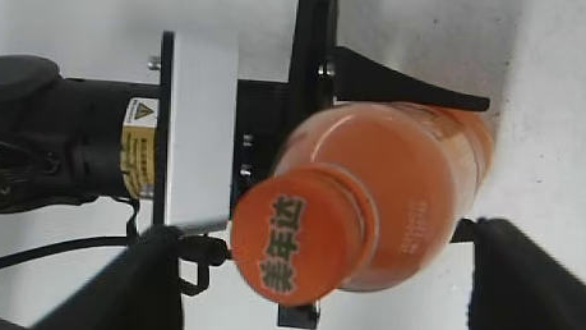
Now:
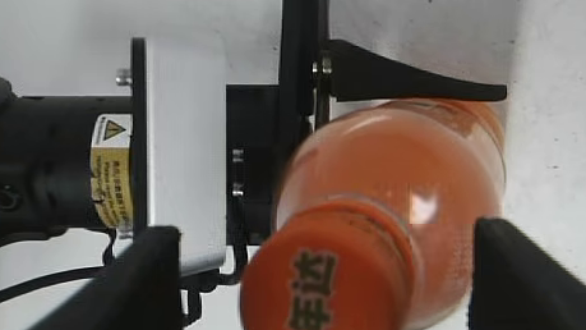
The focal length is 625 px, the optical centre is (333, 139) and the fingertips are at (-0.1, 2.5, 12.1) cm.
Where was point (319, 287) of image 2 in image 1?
[290, 223]
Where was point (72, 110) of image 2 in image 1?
[108, 92]
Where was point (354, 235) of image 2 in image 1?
[322, 189]
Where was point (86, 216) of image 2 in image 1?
[114, 185]
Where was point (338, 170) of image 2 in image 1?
[322, 145]
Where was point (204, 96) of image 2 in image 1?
[220, 87]
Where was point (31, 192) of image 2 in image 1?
[69, 160]
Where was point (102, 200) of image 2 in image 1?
[129, 171]
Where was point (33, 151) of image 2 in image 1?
[74, 125]
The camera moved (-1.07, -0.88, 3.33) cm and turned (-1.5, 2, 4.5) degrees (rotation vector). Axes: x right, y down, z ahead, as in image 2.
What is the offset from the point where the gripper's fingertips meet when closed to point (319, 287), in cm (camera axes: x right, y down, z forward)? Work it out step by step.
Same point in image 1: (290, 223)
Lens distortion: small
With the camera's turn undone = (290, 223) rotated by (1.5, -2, -4.5) degrees = (274, 211)
Parallax in y = 211 − 287 = -76 px
Pixels from centre = 211 − 139 = 72 px
Depth = (focal length × move down − pixels from centre × move ahead) / parallax = (625 × (-0.88) − 72 × 3.33) / (-76) = (-550 − 239.76) / (-76) = -789.76 / (-76) = 10.4 cm
Right of the camera = (x − centre x) × depth / focal length = (319 − 333) × 10.4 / 625 = -0.2 cm
Down from the camera = (y − centre y) × depth / focal length = (287 − 139) × 10.4 / 625 = 2.5 cm
From the fingertips = (right, down, depth) − fingertips = (-0.2, 2.5, 10.4) − (-0.1, 2.5, 12.1) = (-0.1, 0.0, -1.7) cm
If I closed now, would that point be between the fingertips? yes
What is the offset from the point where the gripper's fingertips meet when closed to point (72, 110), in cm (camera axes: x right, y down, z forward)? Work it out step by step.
Same point in image 1: (108, 92)
Lens distortion: small
With the camera's turn undone = (108, 92) rotated by (1.5, -2, -4.5) degrees = (79, 94)
Parallax in y = 94 − 110 = -16 px
Pixels from centre = 94 − 139 = -45 px
Depth = (focal length × move down − pixels from centre × move ahead) / parallax = (625 × (-0.88) − (-45) × 3.33) / (-16) = (-550 − (-149.85)) / (-16) = -400.15 / (-16) = 25.0 cm
Right of the camera = (x − centre x) × depth / focal length = (72 − 333) × 25.0 / 625 = -10.4 cm
Down from the camera = (y − centre y) × depth / focal length = (110 − 139) × 25.0 / 625 = -1.2 cm
From the fingertips = (right, down, depth) − fingertips = (-10.4, -1.2, 25.0) − (-0.1, 2.5, 12.1) = (-10.3, -3.7, 12.9) cm
If I closed now, would that point be between the fingertips? no
